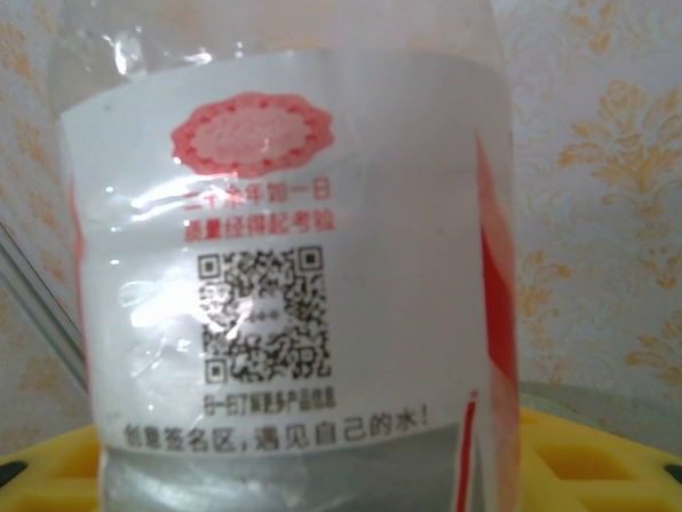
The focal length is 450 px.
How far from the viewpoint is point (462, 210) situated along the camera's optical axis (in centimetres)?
6.1

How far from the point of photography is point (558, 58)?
0.647 ft

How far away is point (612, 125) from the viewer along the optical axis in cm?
19.9

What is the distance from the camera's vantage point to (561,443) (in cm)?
7.0

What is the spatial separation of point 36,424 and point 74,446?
69.9 centimetres

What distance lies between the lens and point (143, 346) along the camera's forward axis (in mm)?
56

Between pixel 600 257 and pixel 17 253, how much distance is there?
2.233 feet

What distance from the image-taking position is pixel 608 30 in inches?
7.21

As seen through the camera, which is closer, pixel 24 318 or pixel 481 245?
pixel 481 245

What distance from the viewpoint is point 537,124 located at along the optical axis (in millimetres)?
215

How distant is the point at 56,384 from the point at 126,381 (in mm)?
723

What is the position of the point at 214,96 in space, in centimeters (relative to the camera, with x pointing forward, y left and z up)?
(5.5, 1.6, 2.0)

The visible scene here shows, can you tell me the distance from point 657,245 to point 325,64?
22.3 centimetres

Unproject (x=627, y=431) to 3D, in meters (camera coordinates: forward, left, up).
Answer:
(0.271, -0.175, -0.107)

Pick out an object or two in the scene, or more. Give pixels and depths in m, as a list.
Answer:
- held bottle (282, 262): 0.054 m

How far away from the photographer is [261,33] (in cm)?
6.1

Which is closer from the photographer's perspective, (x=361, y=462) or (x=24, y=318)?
(x=361, y=462)

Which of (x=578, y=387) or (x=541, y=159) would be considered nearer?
(x=541, y=159)
